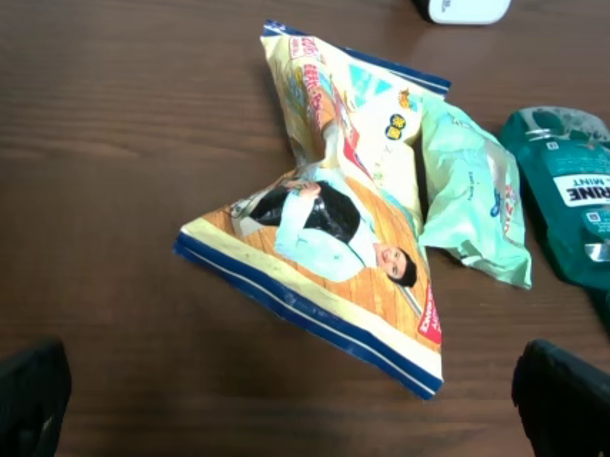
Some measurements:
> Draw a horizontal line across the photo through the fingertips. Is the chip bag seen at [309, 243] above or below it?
above
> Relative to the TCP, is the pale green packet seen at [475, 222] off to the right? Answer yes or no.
yes
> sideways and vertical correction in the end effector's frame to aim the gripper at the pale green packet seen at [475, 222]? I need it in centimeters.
right 9.9 centimeters and down 4.6 centimeters
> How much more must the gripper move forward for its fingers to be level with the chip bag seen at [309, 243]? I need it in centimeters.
9.8 centimeters
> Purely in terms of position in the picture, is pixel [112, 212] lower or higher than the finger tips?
higher
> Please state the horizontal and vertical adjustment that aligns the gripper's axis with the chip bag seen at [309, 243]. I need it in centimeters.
right 0.9 centimeters and down 3.1 centimeters
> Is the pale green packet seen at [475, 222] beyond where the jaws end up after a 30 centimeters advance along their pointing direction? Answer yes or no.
no
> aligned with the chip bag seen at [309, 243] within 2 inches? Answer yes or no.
yes
